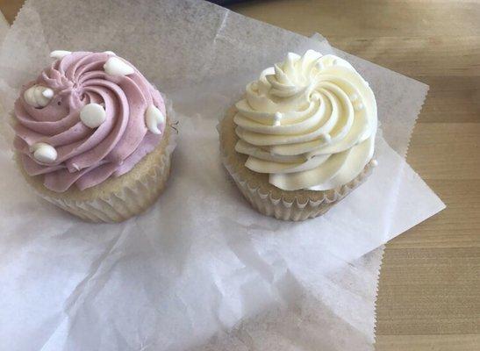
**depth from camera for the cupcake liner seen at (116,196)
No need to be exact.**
I'd estimate 33 centimeters.

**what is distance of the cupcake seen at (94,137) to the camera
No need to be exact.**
31 centimeters from the camera.

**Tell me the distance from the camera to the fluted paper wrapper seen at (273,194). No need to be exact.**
The depth is 33 centimeters.

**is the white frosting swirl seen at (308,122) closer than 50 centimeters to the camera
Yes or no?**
Yes

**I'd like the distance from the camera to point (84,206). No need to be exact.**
Around 33 centimeters.

